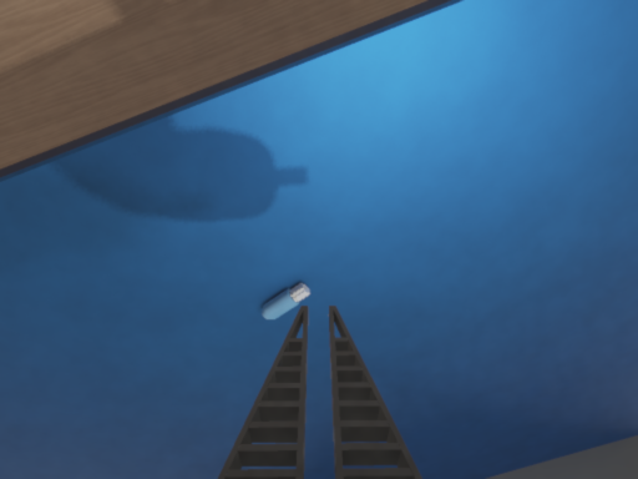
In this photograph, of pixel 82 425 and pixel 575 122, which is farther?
pixel 82 425

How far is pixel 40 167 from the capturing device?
21.5cm

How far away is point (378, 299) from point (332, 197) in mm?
139

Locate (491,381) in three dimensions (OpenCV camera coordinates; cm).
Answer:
(26.4, 21.6, 51.1)

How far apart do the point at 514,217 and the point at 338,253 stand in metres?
0.17

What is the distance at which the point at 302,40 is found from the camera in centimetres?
101.7

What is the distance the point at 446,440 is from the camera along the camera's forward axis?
0.64 m

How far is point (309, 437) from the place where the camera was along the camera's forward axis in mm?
534

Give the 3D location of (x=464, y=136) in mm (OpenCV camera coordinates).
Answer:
(108, -76, 249)

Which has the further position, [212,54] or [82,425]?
[212,54]

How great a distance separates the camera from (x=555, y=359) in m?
0.50

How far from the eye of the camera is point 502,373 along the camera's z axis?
50.1 centimetres

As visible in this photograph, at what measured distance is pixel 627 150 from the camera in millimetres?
280

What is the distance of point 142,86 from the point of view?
3.368 feet

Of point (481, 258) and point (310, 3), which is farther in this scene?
point (310, 3)

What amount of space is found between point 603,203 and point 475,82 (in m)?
0.20

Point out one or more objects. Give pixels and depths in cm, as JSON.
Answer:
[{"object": "plug", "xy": [284, 302], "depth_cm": 31.0}]

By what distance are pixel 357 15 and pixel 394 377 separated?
3.327ft
